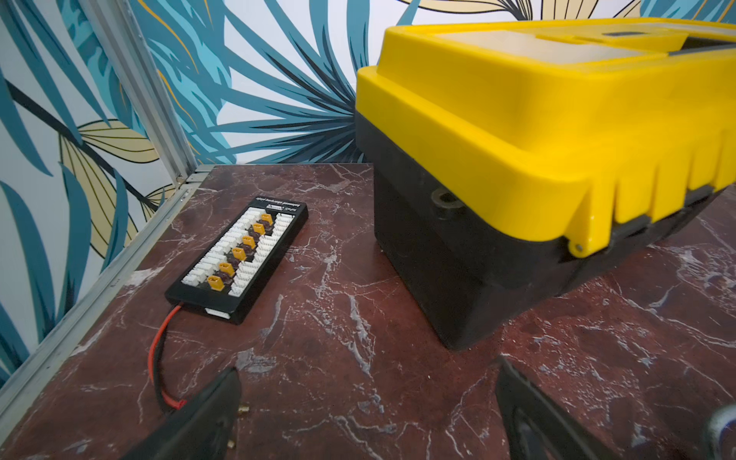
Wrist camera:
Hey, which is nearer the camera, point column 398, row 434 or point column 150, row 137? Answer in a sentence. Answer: Point column 398, row 434 is nearer the lens.
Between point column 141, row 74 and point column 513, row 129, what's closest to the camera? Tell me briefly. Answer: Closer: point column 513, row 129
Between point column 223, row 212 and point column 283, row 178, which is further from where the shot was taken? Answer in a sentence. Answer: Point column 283, row 178 is farther.
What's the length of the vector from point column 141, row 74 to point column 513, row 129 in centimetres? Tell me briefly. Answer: Close to 45.8cm.
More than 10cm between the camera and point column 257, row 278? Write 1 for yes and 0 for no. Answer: 1
